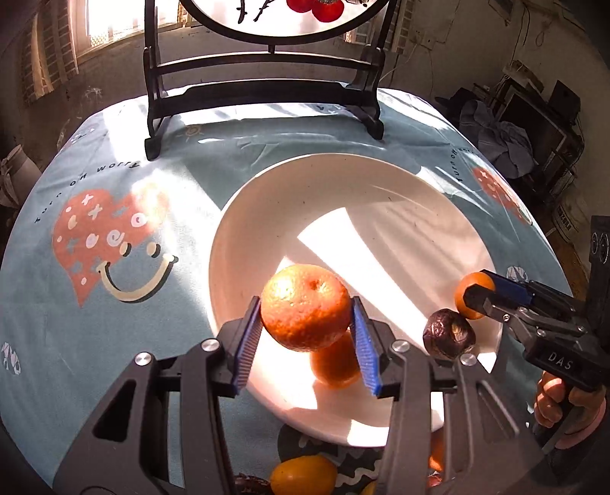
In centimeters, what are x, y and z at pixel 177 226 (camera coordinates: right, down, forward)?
(-11.6, -1.4, 19.1)

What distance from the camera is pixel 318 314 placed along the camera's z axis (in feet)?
0.319

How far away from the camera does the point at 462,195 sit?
0.274 metres

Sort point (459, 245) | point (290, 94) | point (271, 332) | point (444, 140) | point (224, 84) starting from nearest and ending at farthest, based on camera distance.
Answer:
point (271, 332) → point (459, 245) → point (224, 84) → point (290, 94) → point (444, 140)

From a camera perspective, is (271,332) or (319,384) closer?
(271,332)

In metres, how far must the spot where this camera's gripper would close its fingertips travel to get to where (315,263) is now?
0.059

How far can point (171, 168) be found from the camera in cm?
22.8

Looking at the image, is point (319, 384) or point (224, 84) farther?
point (224, 84)

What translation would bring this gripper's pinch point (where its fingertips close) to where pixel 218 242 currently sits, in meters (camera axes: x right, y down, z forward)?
(-0.059, -0.034, 0.023)

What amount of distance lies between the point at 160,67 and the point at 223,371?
35.4cm

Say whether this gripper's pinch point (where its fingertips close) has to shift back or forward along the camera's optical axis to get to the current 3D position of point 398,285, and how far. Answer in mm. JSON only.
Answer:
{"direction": "forward", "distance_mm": 56}

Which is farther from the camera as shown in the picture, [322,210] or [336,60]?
[336,60]

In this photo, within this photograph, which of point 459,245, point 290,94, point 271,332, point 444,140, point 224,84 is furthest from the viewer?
point 444,140

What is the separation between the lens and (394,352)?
7.2cm

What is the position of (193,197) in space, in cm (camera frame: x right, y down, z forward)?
(-11.1, -4.4, 21.2)

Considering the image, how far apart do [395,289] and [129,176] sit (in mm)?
311

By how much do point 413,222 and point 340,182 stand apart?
89mm

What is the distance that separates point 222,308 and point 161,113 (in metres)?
0.298

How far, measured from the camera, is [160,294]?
154 mm

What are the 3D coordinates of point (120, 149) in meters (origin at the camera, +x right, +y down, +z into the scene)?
(-0.272, -0.136, 0.245)

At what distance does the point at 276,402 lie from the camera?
102mm

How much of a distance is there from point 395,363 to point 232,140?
288mm

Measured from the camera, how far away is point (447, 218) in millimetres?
224

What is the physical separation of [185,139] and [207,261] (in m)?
0.224

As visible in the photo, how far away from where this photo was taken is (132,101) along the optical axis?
1.121 ft

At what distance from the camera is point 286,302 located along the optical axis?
99 mm

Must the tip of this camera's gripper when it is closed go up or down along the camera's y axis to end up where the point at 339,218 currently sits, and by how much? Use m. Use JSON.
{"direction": "up", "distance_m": 0.057}
